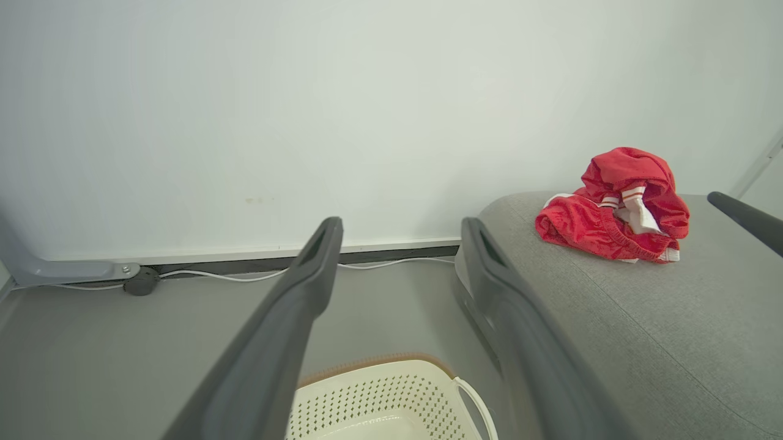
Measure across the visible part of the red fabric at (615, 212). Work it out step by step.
Actual size ~ 16.9 cm
Endpoints: (603, 256), (633, 148)
Size in pixels = sqrt((633 - 603)**2 + (256 - 148)**2) = 112 px
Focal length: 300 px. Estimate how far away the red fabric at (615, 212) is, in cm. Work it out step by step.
Distance from the camera = focal length * actual size / size in pixels = 300 * 16.9 / 112 = 45.3 cm
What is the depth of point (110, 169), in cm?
45.3
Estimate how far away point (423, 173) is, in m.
0.677
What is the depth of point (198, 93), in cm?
43.9
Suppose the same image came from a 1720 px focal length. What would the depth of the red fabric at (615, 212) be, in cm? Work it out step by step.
Distance from the camera = focal length * actual size / size in pixels = 1720 * 16.9 / 112 = 259.5 cm
